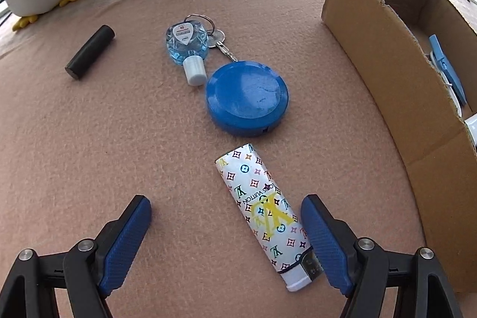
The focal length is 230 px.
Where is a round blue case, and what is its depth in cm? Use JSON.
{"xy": [246, 95], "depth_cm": 12.9}
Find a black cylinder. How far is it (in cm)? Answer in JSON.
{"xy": [103, 37], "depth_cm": 15.9}
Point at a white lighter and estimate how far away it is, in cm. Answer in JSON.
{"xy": [272, 220], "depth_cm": 10.2}
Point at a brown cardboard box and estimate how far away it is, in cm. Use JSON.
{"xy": [382, 15], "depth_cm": 10.4}
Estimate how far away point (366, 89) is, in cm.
14.8
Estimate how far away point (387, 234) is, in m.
0.11
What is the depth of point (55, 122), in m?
0.14
